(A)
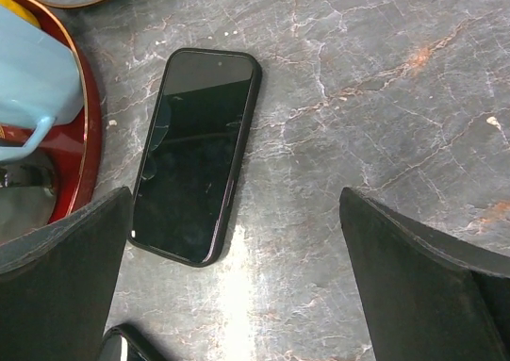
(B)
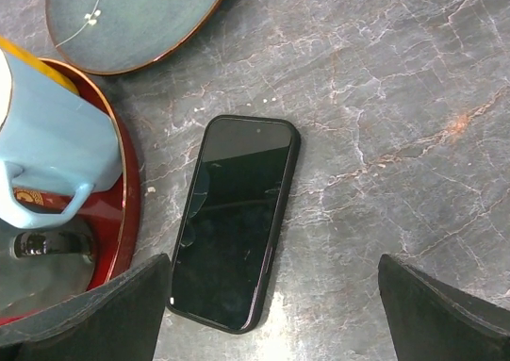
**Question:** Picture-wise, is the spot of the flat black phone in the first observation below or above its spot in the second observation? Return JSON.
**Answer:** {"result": "above"}

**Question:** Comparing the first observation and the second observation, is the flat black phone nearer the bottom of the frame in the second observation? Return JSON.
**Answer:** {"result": "yes"}

